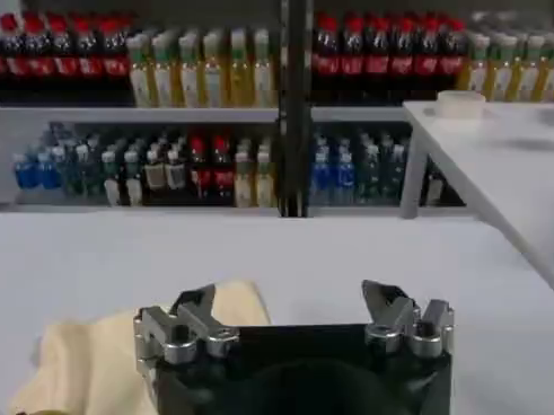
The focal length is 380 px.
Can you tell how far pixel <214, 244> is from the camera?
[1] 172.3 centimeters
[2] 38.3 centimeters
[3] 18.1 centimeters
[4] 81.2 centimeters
2
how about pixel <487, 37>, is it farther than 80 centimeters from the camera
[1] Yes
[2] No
1
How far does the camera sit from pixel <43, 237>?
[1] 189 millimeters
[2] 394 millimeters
2
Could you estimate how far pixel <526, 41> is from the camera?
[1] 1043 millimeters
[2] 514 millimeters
1
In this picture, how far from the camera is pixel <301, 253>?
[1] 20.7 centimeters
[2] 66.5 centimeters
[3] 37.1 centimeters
3
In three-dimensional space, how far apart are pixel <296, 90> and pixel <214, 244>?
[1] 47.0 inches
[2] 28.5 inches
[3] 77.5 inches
2
